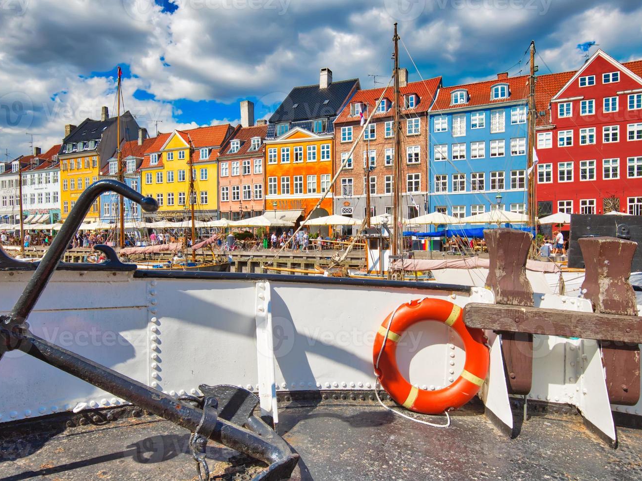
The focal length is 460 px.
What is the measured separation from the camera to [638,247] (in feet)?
14.5

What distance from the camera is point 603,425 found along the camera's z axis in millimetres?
3185

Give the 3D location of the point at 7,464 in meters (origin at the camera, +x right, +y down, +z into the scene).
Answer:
(-1.74, 1.25, 2.52)

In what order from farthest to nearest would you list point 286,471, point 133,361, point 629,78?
point 629,78
point 133,361
point 286,471

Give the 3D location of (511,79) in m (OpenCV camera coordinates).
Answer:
(16.77, -14.21, 41.31)

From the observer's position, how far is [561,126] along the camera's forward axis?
37754 mm

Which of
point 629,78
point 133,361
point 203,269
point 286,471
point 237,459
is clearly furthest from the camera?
point 629,78

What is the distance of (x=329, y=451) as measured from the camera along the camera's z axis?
285 cm

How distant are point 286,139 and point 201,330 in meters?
44.2

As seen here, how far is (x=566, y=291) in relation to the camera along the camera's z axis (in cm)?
1044

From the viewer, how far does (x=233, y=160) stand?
5003 centimetres

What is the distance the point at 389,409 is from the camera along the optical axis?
138 inches

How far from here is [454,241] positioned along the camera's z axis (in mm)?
26461

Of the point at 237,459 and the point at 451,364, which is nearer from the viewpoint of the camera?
the point at 237,459

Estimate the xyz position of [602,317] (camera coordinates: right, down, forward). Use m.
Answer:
(1.89, 0.52, 3.16)

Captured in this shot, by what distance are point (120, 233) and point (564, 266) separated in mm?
25353

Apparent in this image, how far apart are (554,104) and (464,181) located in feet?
30.0

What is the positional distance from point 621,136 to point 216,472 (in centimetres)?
4199

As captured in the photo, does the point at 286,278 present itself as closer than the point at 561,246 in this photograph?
Yes

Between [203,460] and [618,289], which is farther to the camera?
[618,289]

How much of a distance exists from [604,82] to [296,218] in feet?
90.5

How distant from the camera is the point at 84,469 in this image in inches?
98.5

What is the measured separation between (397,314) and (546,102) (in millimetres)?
42339
